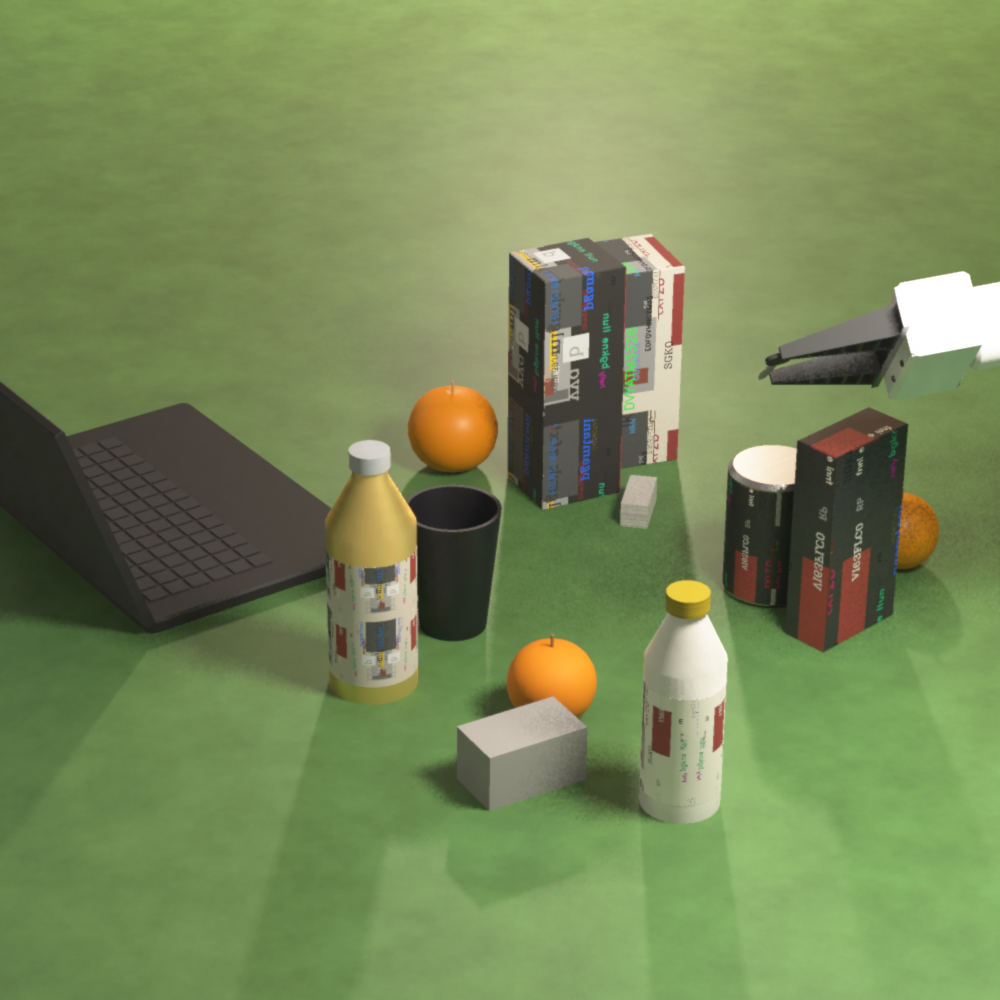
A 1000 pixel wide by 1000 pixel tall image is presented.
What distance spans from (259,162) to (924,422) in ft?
2.885

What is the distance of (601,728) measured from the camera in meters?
2.106

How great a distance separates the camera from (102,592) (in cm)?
226.8

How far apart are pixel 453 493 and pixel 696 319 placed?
585 millimetres

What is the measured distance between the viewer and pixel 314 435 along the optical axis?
2517 millimetres

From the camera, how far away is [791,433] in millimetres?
2525

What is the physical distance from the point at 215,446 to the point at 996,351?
757 millimetres

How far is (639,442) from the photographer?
2.458 m

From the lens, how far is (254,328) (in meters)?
2.710

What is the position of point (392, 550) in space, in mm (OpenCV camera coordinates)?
(-78, 36, 2075)

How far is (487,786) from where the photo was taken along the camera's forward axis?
78.94 inches

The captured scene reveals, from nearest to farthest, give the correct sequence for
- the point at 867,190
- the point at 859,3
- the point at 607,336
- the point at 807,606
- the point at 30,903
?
the point at 30,903 → the point at 807,606 → the point at 607,336 → the point at 867,190 → the point at 859,3

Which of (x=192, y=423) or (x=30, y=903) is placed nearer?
(x=30, y=903)

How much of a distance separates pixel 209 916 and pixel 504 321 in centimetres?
95.8

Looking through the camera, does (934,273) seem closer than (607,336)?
No

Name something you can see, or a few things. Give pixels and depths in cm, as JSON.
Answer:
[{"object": "box", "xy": [565, 372], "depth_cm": 234.7}, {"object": "block", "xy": [638, 501], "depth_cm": 236.9}]

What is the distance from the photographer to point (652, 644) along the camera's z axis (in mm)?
1961

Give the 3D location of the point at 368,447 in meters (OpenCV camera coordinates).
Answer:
(-0.095, -0.038, 2.072)
